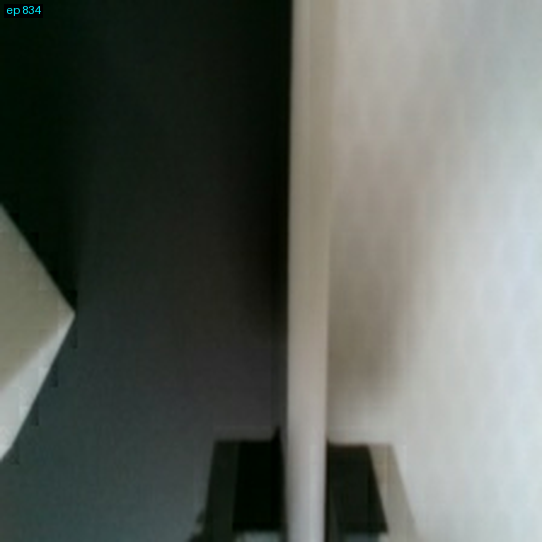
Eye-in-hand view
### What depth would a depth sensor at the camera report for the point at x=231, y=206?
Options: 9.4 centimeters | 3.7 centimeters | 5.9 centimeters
9.4 centimeters

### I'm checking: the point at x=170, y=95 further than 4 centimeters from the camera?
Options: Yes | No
Yes

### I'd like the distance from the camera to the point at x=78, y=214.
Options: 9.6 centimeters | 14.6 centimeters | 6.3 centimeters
9.6 centimeters

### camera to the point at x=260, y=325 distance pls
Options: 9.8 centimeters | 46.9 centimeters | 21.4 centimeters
9.8 centimeters

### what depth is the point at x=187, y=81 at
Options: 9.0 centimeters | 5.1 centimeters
9.0 centimeters

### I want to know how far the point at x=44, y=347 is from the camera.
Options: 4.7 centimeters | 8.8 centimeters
8.8 centimeters

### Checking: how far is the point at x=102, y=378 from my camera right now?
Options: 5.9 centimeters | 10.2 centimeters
10.2 centimeters

